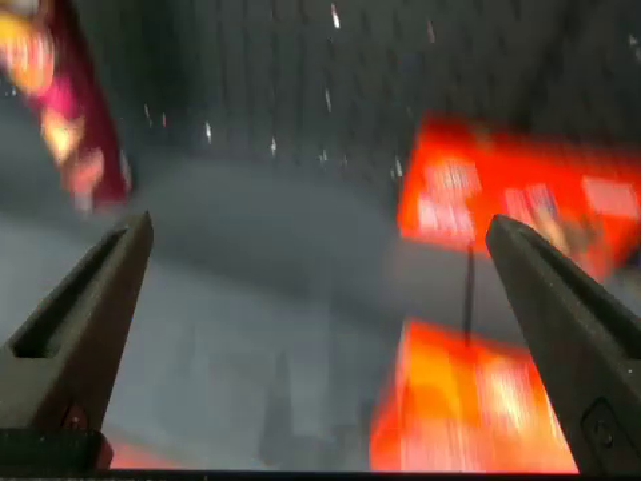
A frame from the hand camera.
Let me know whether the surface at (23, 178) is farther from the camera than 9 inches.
yes
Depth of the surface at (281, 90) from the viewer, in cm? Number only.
41.8
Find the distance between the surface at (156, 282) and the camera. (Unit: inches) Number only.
14.4
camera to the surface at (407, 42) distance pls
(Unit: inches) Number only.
14.1
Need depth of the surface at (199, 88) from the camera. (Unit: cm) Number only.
43.2
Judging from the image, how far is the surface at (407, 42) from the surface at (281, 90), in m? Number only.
0.125
